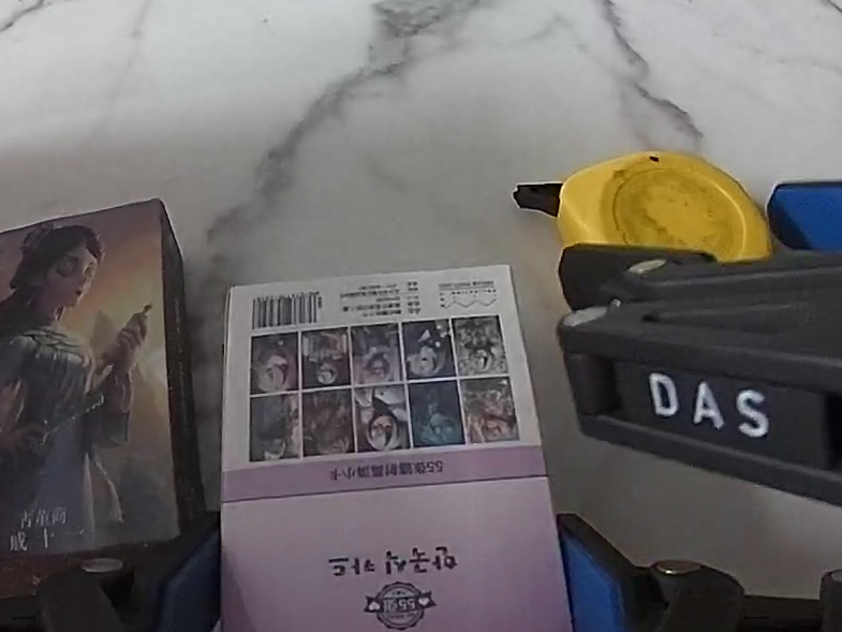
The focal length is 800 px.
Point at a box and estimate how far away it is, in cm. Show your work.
Pixel: (394, 576)
Endpoints: (222, 510), (547, 487)
Size in pixels = sqrt((547 - 222)^2 + (510 - 487)^2) = 326 px
Actual size: about 5.8 cm
Depth = focal length * actual size / size in pixels = 800 * 5.8 / 326 = 14.2 cm
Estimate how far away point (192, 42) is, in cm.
26.2
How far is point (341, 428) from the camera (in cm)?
14.6
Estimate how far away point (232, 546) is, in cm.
13.4
